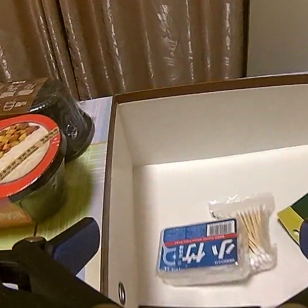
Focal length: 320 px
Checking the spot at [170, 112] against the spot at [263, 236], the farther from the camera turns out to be the spot at [170, 112].
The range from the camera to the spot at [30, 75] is 55 in.
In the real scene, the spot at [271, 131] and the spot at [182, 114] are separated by 5 in, point to point.
